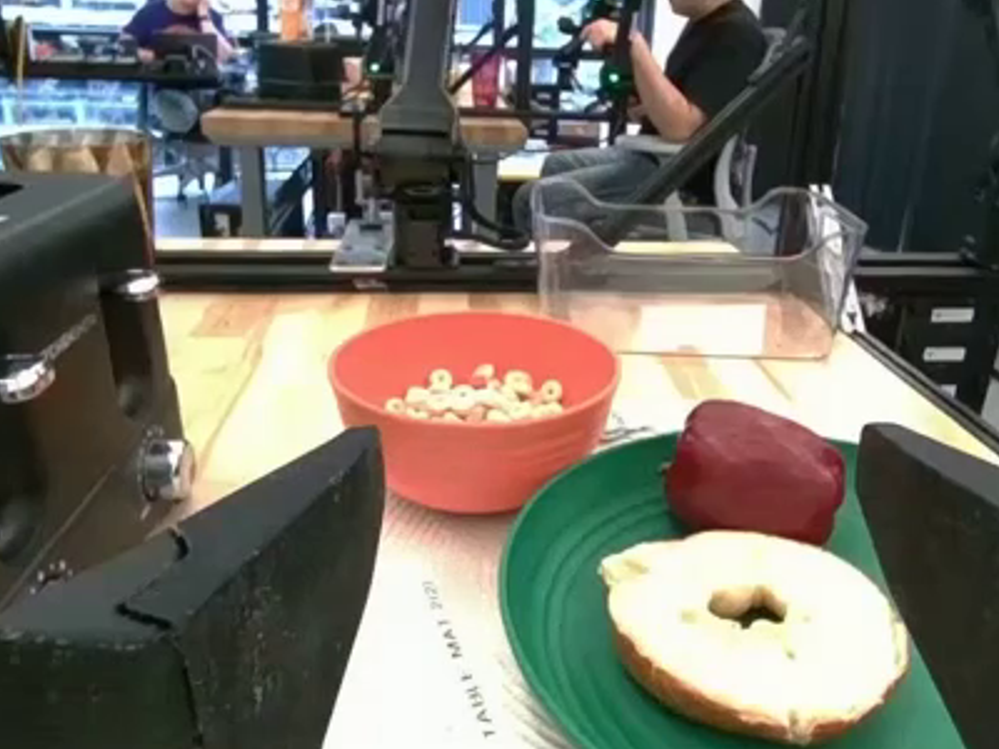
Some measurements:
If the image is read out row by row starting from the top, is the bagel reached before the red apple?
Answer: no
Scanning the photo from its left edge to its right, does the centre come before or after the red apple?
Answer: before
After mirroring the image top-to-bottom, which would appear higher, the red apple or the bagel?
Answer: the bagel
